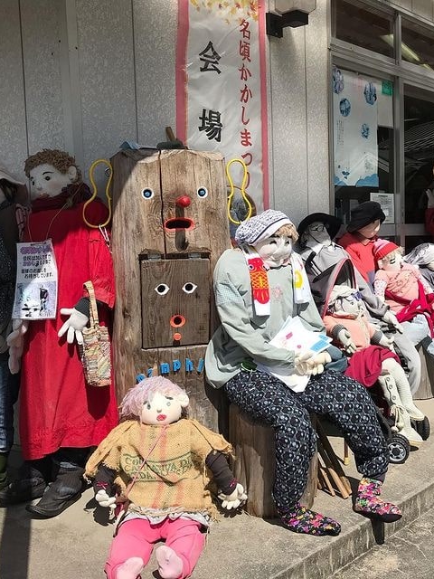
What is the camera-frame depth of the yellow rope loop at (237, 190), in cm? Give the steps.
Edge pixels: (234, 158), (238, 225)
Physical size across the view ≈ 39.8 cm
Size in the image = √((238 − 234)² + (225 − 158)²) = 67 px
Focal length ≈ 610 px
Distance from the camera = focal length × physical size / size in the image = 610 × 39.8 / 67 = 362.4 cm
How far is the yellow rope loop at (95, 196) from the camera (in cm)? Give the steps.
Edge pixels: (98, 159), (97, 229)
Physical size across the view ≈ 36.5 cm
Size in the image = √((98 − 97)² + (229 − 159)²) = 70 px
Distance from the camera = focal length × physical size / size in the image = 610 × 36.5 / 70 = 318.1 cm
